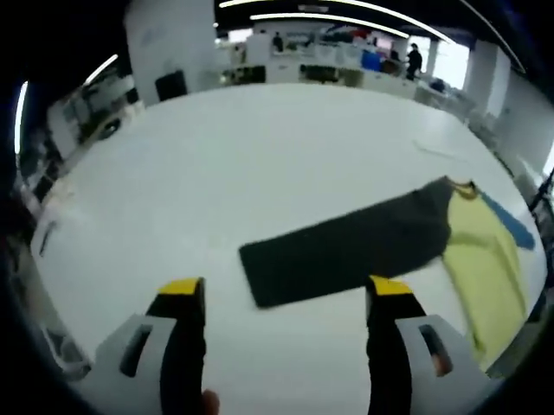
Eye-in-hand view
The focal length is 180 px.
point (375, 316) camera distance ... 70 millimetres
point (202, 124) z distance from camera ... 502 millimetres
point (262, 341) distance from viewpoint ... 154 millimetres
